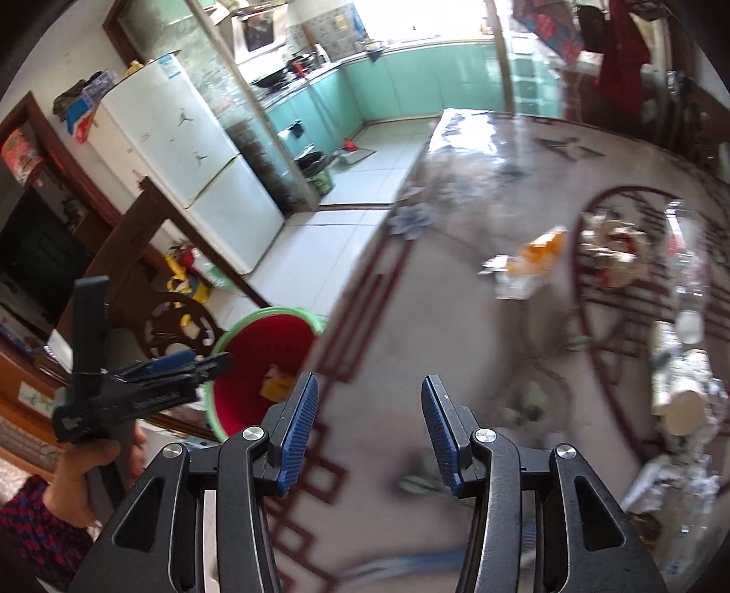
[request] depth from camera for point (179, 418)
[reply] About 0.464 m.
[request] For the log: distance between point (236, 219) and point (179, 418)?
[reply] That's roughly 1.333 m.
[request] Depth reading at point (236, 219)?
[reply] That's 1.490 m.
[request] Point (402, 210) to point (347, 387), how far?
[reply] Around 0.237 m.
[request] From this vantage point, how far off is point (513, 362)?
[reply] 0.211 m.
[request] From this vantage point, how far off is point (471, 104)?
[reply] Approximately 1.857 m.
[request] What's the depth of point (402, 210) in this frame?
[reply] Estimated at 0.355 m.
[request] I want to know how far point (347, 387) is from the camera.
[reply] Depth: 0.250 m.
